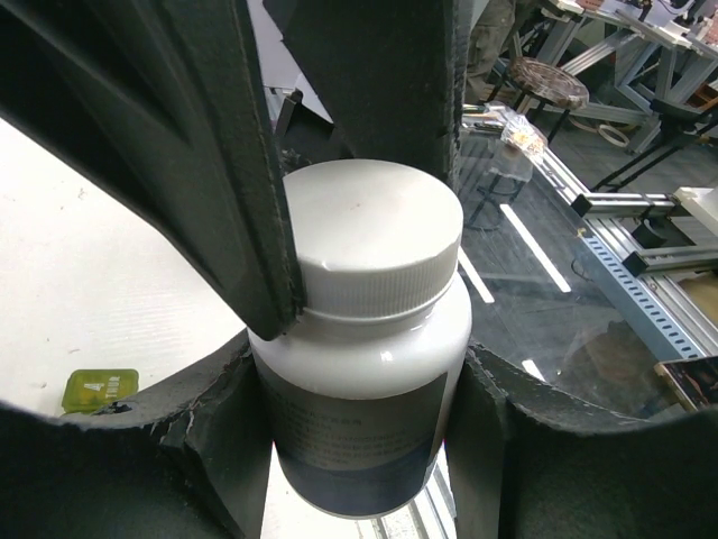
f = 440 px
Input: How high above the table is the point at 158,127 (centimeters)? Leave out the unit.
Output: 28.4
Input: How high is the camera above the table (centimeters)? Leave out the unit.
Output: 32.0
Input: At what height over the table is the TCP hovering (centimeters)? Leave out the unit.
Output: 20.4
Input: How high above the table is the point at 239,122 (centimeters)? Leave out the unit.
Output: 28.9
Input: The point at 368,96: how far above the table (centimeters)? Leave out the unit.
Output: 27.6
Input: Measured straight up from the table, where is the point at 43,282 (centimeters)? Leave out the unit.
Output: 0.0
